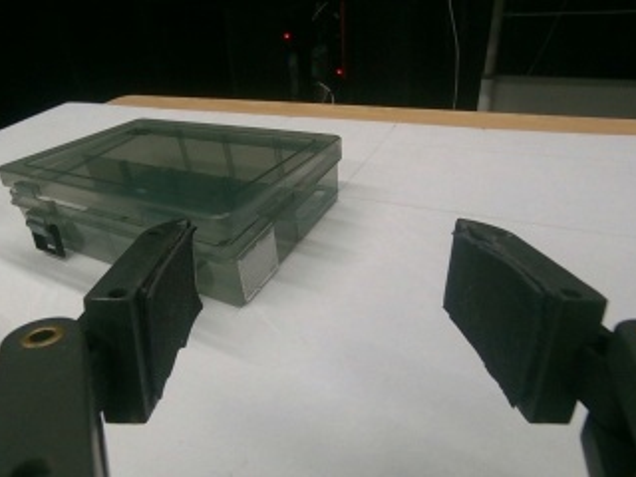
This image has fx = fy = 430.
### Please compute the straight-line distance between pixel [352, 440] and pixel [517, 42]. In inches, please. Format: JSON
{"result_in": 65.9}

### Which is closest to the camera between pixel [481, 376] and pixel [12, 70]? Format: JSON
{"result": "pixel [481, 376]"}

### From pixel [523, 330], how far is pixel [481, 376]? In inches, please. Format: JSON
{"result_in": 4.6}

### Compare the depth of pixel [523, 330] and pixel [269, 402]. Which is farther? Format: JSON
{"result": "pixel [269, 402]"}

